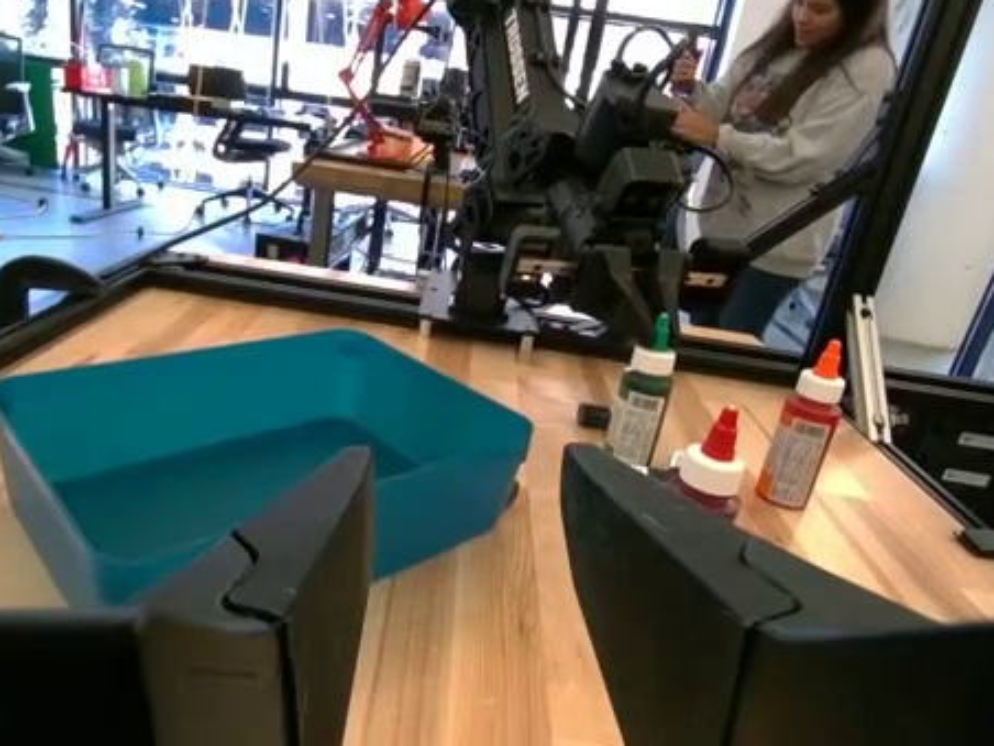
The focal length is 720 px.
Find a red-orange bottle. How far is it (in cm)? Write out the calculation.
Position in the image: (810, 419)
Edges: (776, 504), (840, 345)
Size in pixels = √((840 - 776)² + (504 - 345)²) = 171 px
Real size ≈ 11.7 cm
Distance from the camera = focal length × real size / size in pixels = 720 × 11.7 / 171 = 49.3 cm
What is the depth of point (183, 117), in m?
4.312
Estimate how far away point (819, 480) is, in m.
0.547
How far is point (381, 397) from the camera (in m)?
0.498
